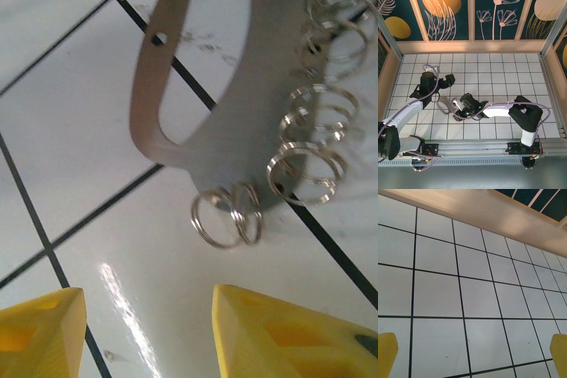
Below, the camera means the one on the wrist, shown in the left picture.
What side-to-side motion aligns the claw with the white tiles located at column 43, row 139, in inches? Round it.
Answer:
Estimate: 2 inches left.
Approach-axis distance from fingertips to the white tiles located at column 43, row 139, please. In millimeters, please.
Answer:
Approx. 98 millimeters.
